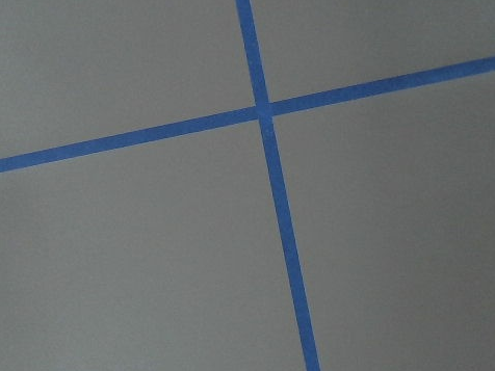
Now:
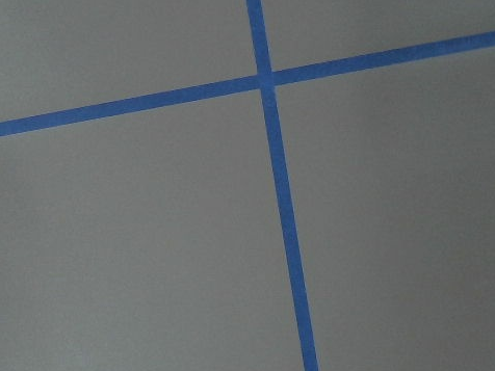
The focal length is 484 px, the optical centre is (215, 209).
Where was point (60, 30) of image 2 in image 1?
[66, 68]
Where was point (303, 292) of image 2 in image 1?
[305, 314]
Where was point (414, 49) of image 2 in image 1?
[407, 77]
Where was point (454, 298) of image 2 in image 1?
[454, 318]
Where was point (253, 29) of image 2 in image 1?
[250, 62]
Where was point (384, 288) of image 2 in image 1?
[384, 309]
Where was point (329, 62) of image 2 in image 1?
[324, 92]
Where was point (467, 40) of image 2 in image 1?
[459, 67]
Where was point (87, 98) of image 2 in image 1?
[93, 132]
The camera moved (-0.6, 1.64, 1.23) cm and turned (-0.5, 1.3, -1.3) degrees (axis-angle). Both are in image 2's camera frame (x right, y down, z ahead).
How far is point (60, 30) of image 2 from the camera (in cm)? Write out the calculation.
Match in image 1: (66, 68)
Lens distortion: small
Corrected for the turn = (66, 68) rotated by (0.5, -1.3, 1.3) degrees = (57, 59)
Parallax in y = 59 − 30 = 29 px
Pixels from centre = 59 − 209 = -150 px
Depth = (focal length × move down − pixels from centre × move ahead) ÷ parallax = (484 × 1.64 − (-150) × 1.23) ÷ 29 = (793.76 − (-184.5)) ÷ 29 = 978.26 ÷ 29 = 33.7 cm
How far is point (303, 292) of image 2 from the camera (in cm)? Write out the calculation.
Match in image 1: (305, 314)
Lens distortion: small
Corrected for the turn = (305, 314) rotated by (0.5, -1.3, 1.3) degrees = (291, 311)
Parallax in y = 311 − 292 = 19 px
Pixels from centre = 311 − 209 = 102 px
Depth = (focal length × move down − pixels from centre × move ahead) ÷ parallax = (484 × 1.64 − 102 × 1.23) ÷ 19 = (793.76 − 125.46) ÷ 19 = 668.3 ÷ 19 = 35.2 cm
